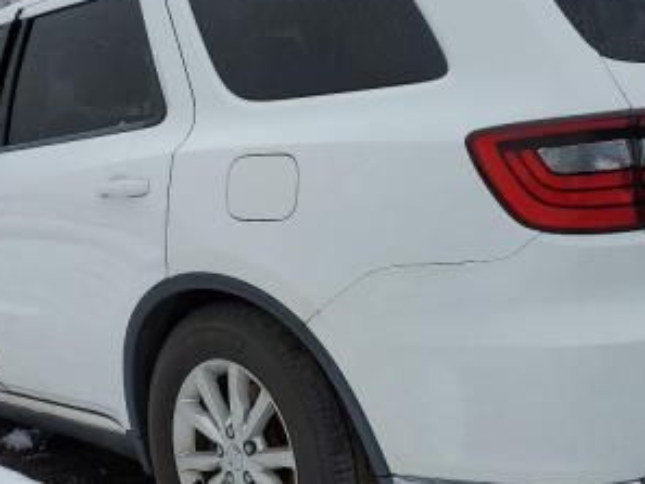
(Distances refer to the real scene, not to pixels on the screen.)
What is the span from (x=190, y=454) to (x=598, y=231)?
1.40 meters

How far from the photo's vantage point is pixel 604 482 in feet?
6.58

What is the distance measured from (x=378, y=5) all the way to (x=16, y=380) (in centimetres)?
195

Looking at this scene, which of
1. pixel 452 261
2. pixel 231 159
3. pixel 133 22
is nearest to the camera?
pixel 452 261

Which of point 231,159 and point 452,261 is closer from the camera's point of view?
point 452,261

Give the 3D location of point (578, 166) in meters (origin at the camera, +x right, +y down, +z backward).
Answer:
(0.52, -0.15, -1.96)

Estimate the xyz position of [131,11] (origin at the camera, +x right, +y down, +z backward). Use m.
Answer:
(-0.58, -0.70, -3.02)

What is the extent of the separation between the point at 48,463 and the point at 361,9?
232 centimetres

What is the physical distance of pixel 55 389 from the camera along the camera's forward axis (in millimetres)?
3255

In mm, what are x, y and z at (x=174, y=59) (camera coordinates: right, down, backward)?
(-419, -519, -2799)

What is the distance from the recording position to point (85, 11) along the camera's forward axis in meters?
3.22

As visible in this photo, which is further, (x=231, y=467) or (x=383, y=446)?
(x=231, y=467)

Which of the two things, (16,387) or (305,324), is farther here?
(16,387)

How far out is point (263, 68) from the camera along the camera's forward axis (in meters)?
2.57

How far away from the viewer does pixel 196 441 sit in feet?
9.18

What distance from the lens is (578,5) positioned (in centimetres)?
211

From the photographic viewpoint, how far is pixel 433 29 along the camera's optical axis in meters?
2.20

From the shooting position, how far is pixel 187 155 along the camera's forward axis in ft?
8.62

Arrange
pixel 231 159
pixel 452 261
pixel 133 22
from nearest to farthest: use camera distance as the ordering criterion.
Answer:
pixel 452 261 < pixel 231 159 < pixel 133 22

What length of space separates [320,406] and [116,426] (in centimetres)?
95

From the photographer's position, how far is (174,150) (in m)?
2.67

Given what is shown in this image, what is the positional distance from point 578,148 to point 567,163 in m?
0.04

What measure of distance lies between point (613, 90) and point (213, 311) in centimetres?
120
